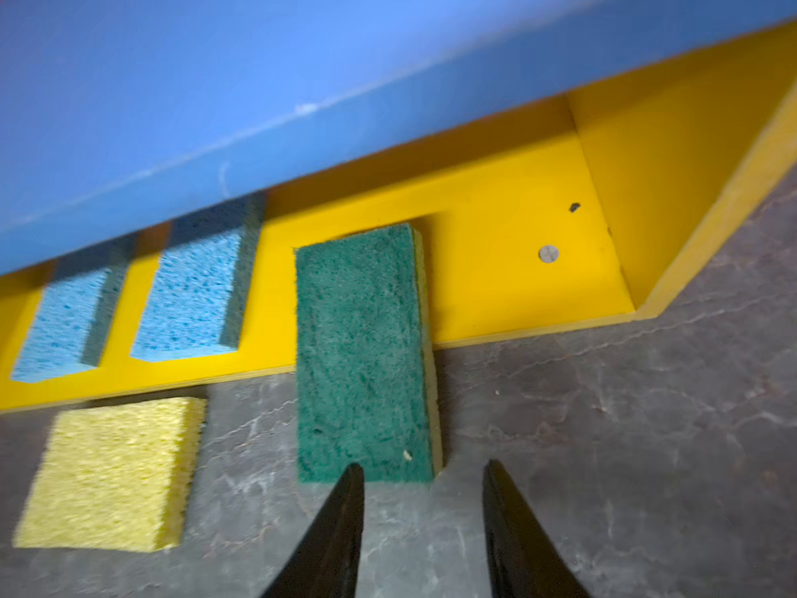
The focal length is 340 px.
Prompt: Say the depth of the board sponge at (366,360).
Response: about 169 millimetres

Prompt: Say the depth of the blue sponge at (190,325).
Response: about 214 millimetres

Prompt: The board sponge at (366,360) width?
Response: about 73 millimetres

